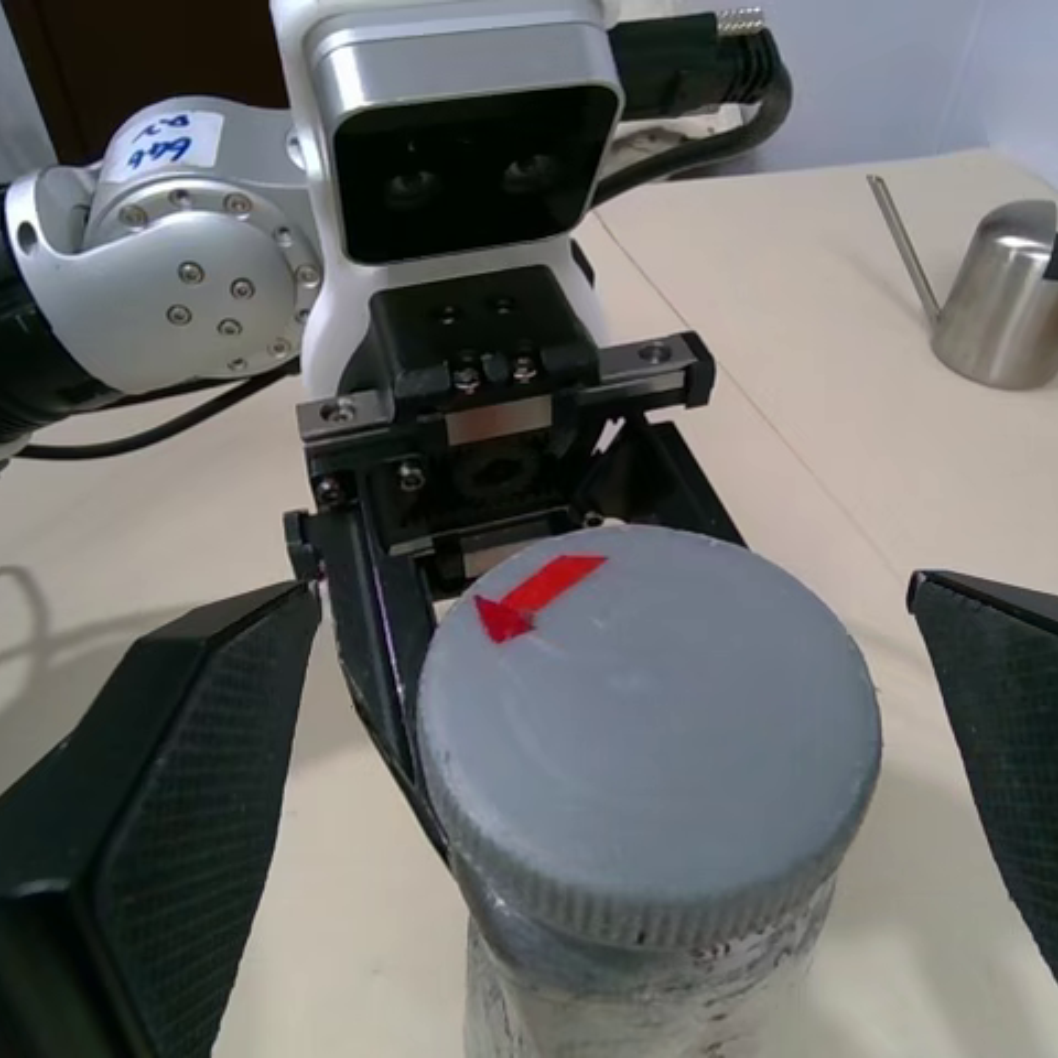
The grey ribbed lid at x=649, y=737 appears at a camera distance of 8 centimeters.
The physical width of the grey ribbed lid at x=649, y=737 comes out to 5 centimeters.
